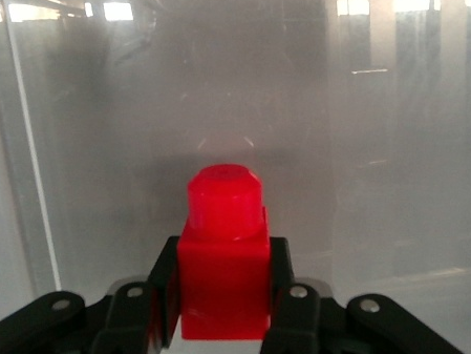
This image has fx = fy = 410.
- For a 60 millimeters opening, is the red block narrow enough? True or false?
- true
- How long is the red block in reality?
- 61 millimeters
- Depth estimate for the red block, please.
- 133 millimeters
